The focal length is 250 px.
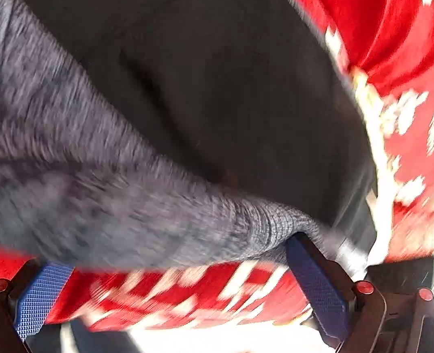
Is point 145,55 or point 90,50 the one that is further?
point 145,55

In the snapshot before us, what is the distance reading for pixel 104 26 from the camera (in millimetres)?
106

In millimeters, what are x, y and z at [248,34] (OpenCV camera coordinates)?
(31, -122, 192)

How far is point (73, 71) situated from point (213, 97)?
0.10 m

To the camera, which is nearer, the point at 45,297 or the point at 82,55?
the point at 45,297

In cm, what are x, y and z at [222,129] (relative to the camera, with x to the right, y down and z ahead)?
(0.4, -3.3, 17.8)

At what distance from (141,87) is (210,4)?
0.10 meters

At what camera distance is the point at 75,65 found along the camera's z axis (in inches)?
3.85

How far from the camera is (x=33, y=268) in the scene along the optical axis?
0.07 metres

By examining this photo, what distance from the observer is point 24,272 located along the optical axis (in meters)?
0.07

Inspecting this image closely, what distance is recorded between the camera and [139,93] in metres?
0.13

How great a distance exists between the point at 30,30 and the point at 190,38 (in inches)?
4.14

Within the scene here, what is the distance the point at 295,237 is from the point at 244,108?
0.373 feet

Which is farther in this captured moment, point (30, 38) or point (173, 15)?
point (173, 15)

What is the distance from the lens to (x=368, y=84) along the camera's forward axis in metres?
0.48

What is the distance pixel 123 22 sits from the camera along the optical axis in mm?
114

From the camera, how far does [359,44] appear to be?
1.243 ft
